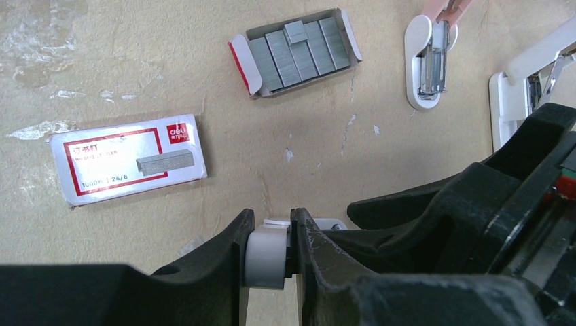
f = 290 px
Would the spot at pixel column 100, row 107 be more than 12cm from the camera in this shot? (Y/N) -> Y
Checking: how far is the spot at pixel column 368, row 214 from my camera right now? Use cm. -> Close to 18.0cm.
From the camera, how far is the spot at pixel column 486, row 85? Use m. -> Estimated at 0.256m.
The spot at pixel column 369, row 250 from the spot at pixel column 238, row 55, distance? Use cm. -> The distance is about 12.8cm.
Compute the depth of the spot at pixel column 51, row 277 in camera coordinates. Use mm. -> Looks like 32mm.
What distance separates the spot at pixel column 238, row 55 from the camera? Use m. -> Roughly 0.169m.
